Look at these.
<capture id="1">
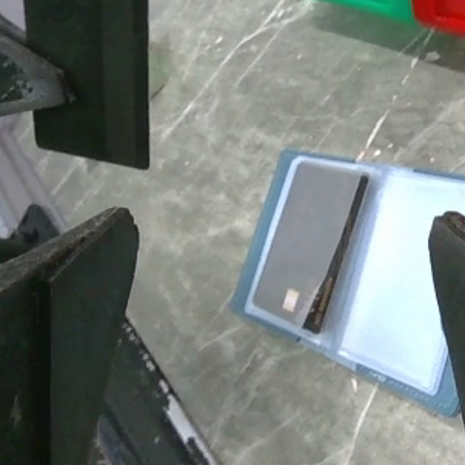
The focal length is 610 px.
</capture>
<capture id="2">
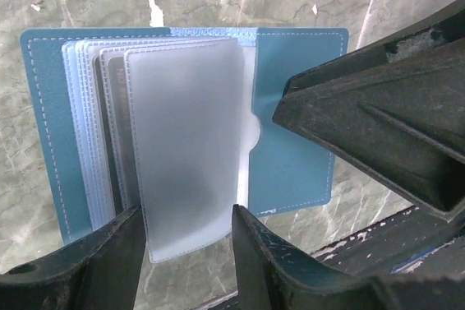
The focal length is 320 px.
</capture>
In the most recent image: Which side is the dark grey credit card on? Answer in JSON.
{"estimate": "left"}
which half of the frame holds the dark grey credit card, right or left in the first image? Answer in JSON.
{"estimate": "right"}
